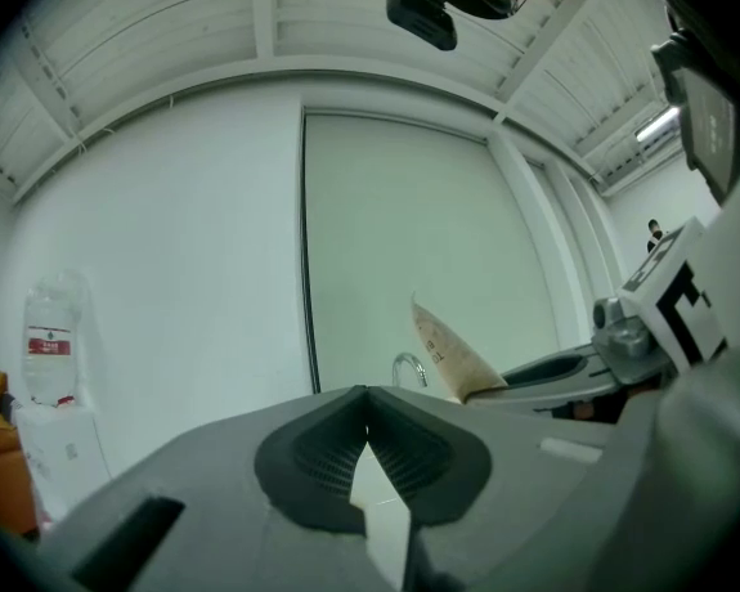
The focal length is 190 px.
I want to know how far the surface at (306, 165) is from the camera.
0.905 m.

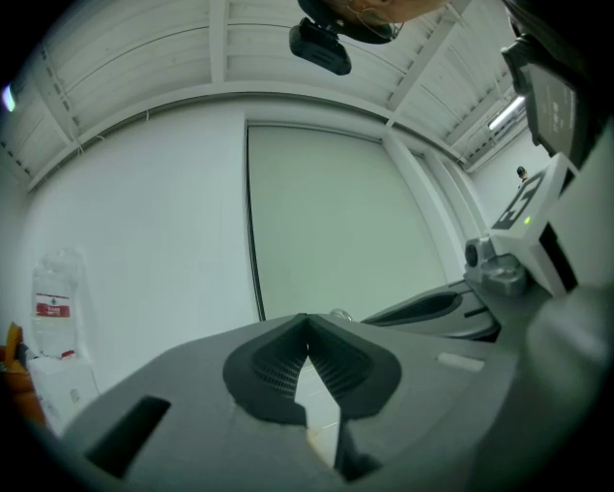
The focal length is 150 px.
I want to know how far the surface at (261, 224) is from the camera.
0.792 m.

